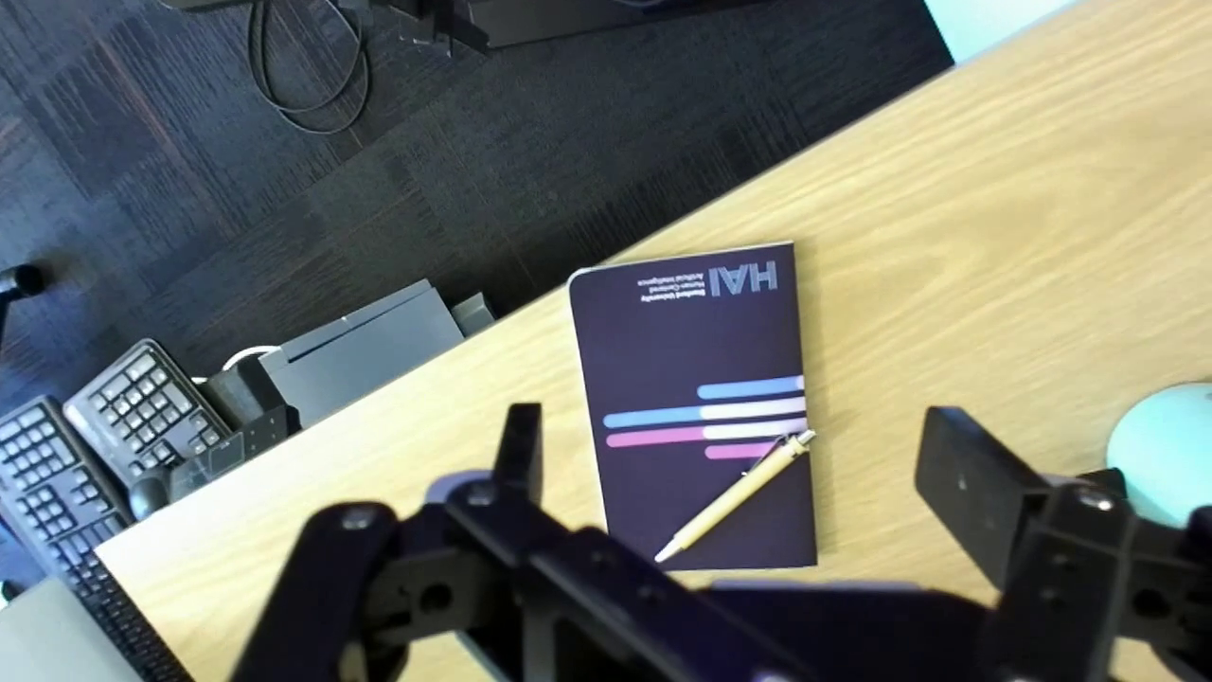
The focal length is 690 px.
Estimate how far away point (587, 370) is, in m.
0.441
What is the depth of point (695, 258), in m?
0.411
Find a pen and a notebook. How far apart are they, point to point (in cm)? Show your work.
Pen: at (735, 496), depth ≈ 44.7 cm
Notebook: at (671, 350), depth ≈ 43.0 cm
Offset across the image ≈ 10.3 cm
Depth offset = 44.7 − 43.0 = 1.7 cm
Distance = √(offset across the image² + depth offset²) = √(10.3² + 1.7²) = 10.4 cm
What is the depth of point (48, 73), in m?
1.334
